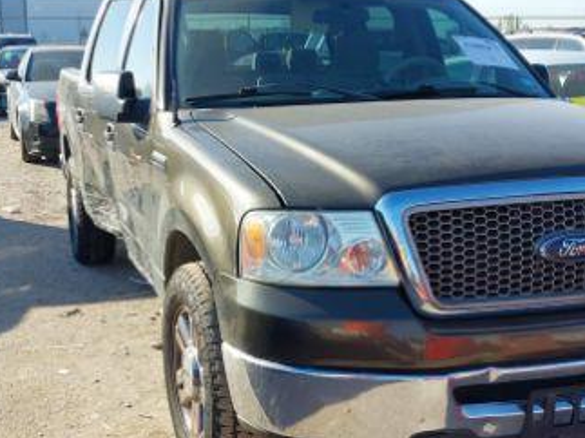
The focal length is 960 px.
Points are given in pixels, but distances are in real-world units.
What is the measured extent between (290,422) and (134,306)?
348 centimetres

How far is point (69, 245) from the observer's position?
805 centimetres

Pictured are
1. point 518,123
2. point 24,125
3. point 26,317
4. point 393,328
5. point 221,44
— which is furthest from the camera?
point 24,125

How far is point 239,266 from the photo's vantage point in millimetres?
3070

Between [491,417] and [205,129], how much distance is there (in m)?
1.65

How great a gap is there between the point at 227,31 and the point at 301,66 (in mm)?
387

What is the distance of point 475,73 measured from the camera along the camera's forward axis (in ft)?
15.1

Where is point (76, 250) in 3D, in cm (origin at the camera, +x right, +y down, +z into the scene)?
(-165, 24, 731)

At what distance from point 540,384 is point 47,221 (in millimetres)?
6941

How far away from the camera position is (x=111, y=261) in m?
7.49

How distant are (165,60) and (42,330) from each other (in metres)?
2.24

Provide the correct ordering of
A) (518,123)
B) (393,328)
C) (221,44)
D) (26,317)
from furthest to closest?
(26,317) → (221,44) → (518,123) → (393,328)

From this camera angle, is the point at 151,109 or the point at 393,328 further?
the point at 151,109

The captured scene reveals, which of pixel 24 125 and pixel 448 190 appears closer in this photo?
pixel 448 190

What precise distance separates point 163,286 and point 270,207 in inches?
47.2

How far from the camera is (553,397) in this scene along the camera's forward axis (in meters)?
2.91

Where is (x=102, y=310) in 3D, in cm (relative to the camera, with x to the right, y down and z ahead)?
(-124, 60, 621)

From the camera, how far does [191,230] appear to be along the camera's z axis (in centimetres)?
349

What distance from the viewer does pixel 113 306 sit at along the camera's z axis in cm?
630

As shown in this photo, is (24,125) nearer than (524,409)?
No

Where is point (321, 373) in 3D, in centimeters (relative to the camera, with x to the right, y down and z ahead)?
(9, 47, 288)

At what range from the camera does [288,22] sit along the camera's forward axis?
15.0 feet

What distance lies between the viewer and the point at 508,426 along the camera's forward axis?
9.44 ft
